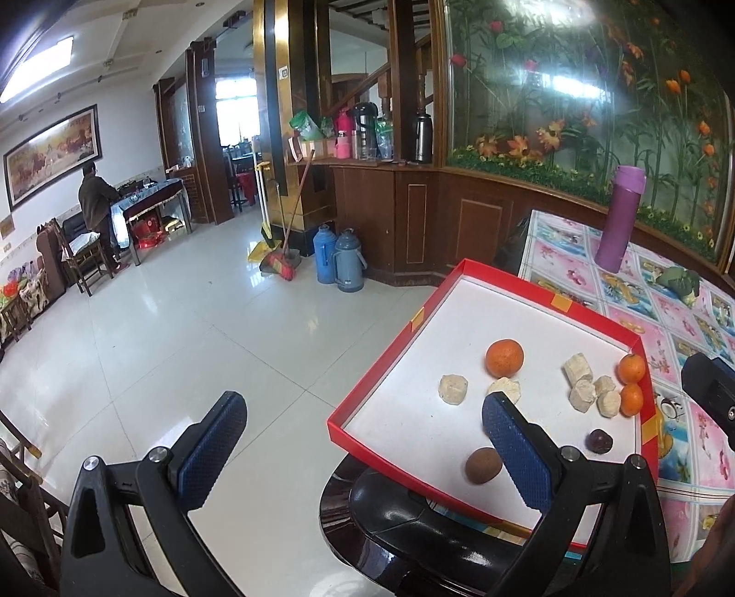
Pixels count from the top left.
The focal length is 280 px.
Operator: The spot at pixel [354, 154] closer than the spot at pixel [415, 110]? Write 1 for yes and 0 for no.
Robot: 0
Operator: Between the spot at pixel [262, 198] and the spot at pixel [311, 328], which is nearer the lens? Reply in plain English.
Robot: The spot at pixel [311, 328], by the look of it.
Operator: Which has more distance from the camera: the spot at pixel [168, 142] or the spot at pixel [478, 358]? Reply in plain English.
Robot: I'd go with the spot at pixel [168, 142].
